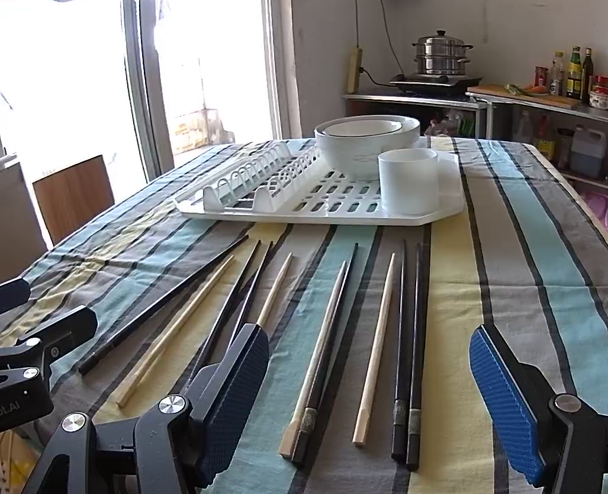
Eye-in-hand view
From this vantage point, how far off is the point at (472, 257), in cm? Number only.
=> 32.2
Can you estimate how far the point at (234, 398) is from the point at (283, 29), in cm? Number only.
=> 169.1
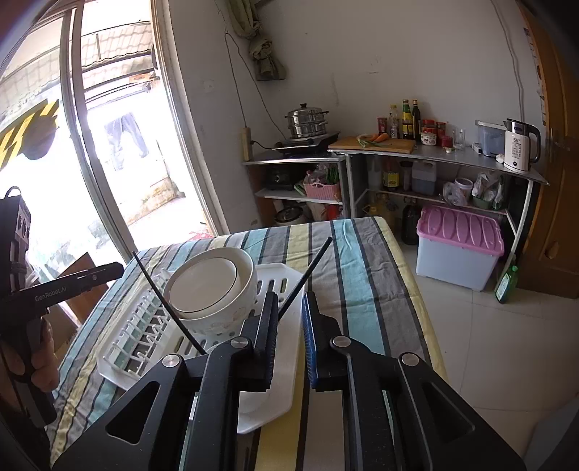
From this vantage point, how far off is the point at (244, 291), in cm? Number only.
=> 28.1
Can you estimate how far the point at (459, 369) is from the point at (379, 67), in cm? Number only.
=> 172.7
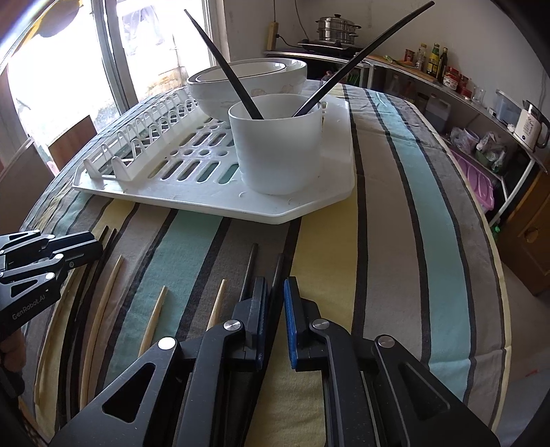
From this vantage point, how far off is the point at (340, 225), in cm? Number only.
=> 15.6
Can you estimate how far the point at (290, 72) is from the point at (151, 226), in cm? Number only.
=> 20.6
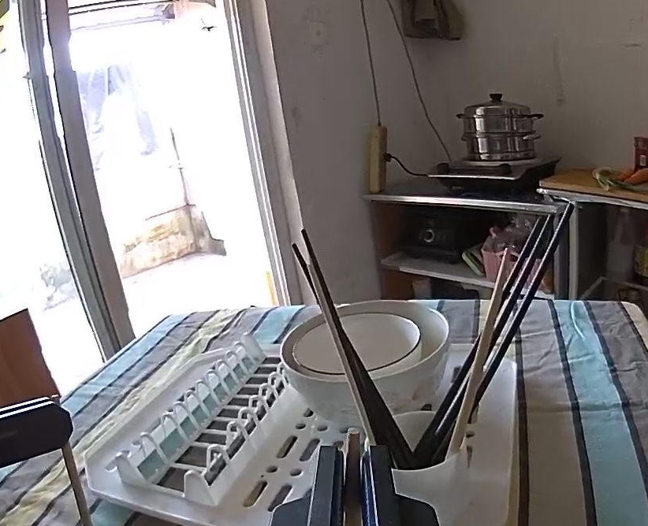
From this vantage point, how far off is the point at (508, 478), in cm? Number only.
=> 30.8
Can you estimate how far the point at (251, 520) is from the point at (312, 201), in cm? Number only.
=> 133.1
